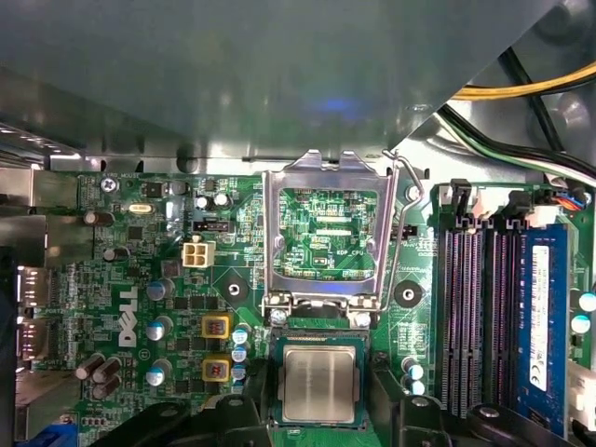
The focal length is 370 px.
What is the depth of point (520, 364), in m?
0.15
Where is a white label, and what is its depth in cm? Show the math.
Location: (538, 331)
Edge pixels: (538, 387), (541, 246)
Size in the image = √((541 - 538)² + (387 - 246)²) = 141 px
Physical size ≈ 5.3 cm
Distance from the camera = focal length · physical size / size in the image = 370 · 5.3 / 141 = 13.9 cm
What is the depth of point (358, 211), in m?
0.16
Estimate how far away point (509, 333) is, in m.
0.15
